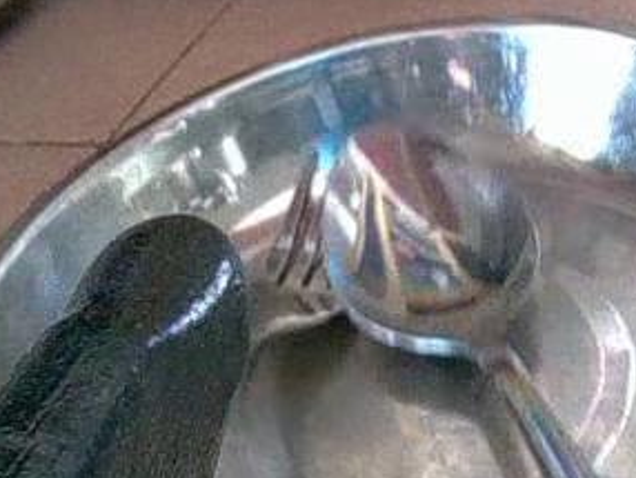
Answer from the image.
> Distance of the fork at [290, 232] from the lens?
The distance between the lens and the fork at [290, 232] is 194 millimetres.
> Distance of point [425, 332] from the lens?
The distance between the lens and point [425, 332] is 170 millimetres.
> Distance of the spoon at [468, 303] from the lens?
The distance between the lens and the spoon at [468, 303] is 171 millimetres.
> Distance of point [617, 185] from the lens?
The distance between the lens and point [617, 185] is 179 millimetres.
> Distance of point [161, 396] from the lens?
The distance between the lens and point [161, 396] is 80 millimetres.
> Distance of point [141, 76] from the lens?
The distance between the lens and point [141, 76] is 290 millimetres.
